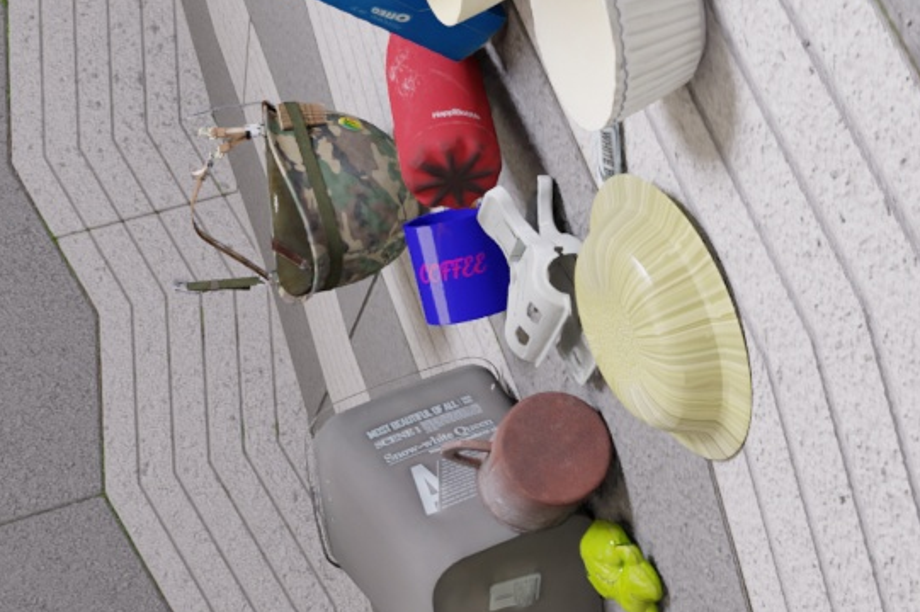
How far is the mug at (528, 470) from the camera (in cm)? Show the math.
Opposite edges: (483, 503), (598, 411)
True span ≈ 11.2 cm
Span in the image = √((598 − 483)² + (503 − 411)²) = 147 px
Focal length ≈ 1560 px
Distance from the camera = focal length × true span / span in the image = 1560 × 11.2 / 147 = 118.9 cm
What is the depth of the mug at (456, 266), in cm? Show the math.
Opposite edges: (444, 209), (473, 321)
True span ≈ 9.7 cm
Span in the image = √((473 − 444)² + (321 − 209)²) = 116 px
Distance from the camera = focal length × true span / span in the image = 1560 × 9.7 / 116 = 130.4 cm
